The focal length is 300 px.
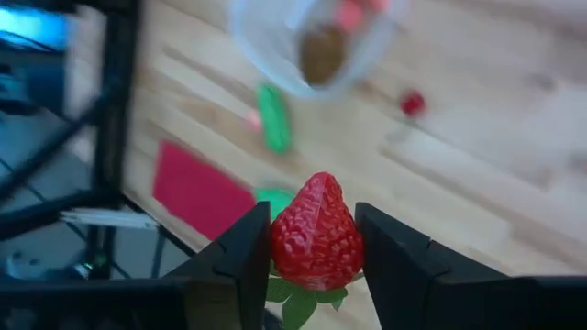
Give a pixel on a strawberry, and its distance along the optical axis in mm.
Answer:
[315,233], 95 mm

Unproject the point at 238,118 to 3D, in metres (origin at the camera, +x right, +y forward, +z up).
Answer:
(-0.076, 0.420, 0.066)

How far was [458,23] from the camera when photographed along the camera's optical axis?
0.910 feet

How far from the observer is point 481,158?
294 millimetres

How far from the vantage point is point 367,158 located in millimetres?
348

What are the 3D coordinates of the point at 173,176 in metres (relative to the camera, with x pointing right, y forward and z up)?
(-0.198, 0.498, -0.018)

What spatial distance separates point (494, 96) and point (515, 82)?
0.77 inches

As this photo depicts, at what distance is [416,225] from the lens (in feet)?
1.115

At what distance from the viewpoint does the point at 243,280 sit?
0.205 ft

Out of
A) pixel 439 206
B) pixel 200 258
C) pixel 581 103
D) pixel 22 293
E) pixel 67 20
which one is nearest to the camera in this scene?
pixel 22 293

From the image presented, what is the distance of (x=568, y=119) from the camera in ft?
0.845

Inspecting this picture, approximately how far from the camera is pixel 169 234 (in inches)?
21.84

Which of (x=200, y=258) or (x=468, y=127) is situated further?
(x=468, y=127)

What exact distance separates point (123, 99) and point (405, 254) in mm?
563

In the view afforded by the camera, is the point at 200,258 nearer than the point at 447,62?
Yes

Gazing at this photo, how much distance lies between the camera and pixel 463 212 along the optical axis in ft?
1.029

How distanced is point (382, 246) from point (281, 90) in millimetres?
322

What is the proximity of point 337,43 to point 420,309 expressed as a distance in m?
0.273
